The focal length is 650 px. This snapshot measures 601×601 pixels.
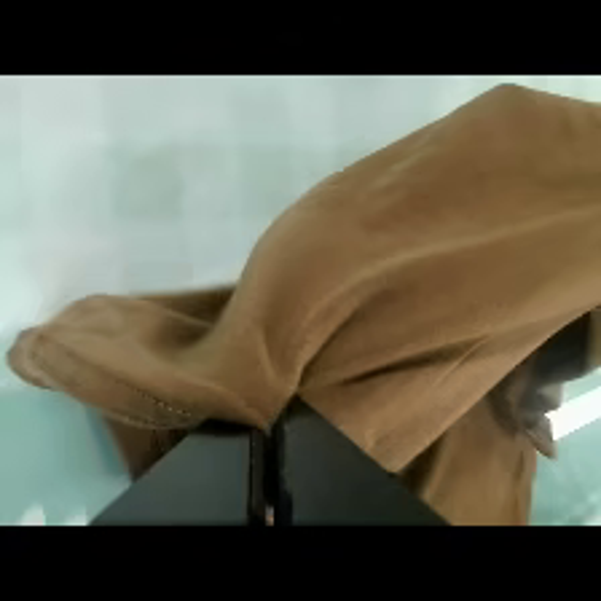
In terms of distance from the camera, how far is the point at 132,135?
1.037 ft

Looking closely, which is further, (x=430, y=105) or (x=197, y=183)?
(x=430, y=105)

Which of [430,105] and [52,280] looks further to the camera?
[430,105]

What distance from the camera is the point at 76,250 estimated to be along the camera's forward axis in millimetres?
296

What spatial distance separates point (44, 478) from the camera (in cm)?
28.4

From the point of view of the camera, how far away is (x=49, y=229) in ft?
0.95

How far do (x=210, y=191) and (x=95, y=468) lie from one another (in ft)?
0.50

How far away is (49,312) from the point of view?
0.948 feet

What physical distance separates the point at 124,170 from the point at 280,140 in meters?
0.10

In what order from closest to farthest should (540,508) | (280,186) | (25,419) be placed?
(25,419) < (280,186) < (540,508)

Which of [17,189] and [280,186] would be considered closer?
[17,189]

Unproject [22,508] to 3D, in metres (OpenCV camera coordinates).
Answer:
(-0.111, 0.085, 0.278)

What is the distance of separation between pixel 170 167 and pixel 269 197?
64 mm

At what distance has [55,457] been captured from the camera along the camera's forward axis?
0.29 metres

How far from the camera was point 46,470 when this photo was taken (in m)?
0.28

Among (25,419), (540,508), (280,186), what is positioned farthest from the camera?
(540,508)

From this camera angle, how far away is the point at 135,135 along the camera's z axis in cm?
31.7

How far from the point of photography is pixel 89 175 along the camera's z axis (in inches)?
11.87

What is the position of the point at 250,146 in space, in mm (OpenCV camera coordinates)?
(-16, -92, 360)

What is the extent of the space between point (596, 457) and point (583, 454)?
0.03m

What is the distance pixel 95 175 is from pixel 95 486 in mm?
146

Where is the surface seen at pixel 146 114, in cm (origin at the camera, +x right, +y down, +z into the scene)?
(-6.7, -9.8, 32.1)

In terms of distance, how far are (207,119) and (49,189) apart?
0.317 feet
